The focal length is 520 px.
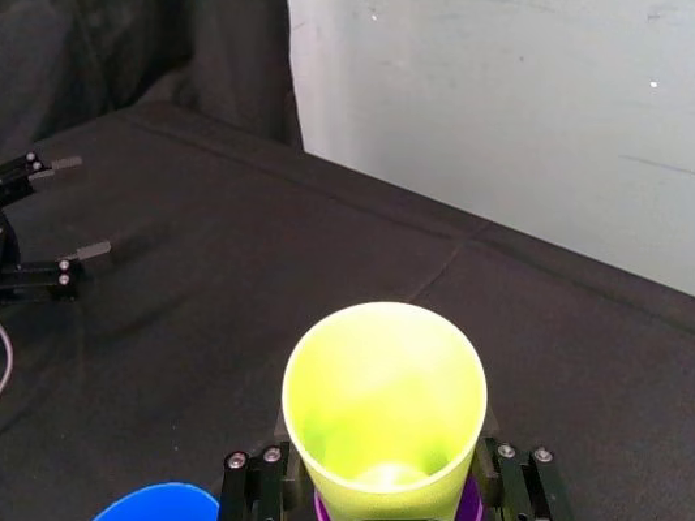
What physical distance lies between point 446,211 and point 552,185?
11.74 inches

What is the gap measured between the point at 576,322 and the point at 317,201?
264 millimetres

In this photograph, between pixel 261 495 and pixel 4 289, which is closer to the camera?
pixel 261 495

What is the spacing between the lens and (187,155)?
2.020ft

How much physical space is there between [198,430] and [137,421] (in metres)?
0.043

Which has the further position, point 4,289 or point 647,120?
point 647,120

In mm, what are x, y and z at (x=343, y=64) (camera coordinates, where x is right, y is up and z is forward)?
(-7, 330, 855)

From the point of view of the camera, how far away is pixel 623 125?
1.914 ft

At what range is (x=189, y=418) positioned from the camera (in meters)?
0.327

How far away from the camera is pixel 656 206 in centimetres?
60.6

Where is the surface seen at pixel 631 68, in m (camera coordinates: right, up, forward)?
(0.308, 0.209, 0.546)

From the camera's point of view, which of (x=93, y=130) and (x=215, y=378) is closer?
(x=215, y=378)

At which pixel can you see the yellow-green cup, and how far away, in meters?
(384, 405), 0.181 meters

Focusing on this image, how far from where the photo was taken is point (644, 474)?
269 millimetres

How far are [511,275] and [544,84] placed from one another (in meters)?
0.345

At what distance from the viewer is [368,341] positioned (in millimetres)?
171

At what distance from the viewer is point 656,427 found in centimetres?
28.8

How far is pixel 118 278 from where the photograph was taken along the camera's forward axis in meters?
0.445
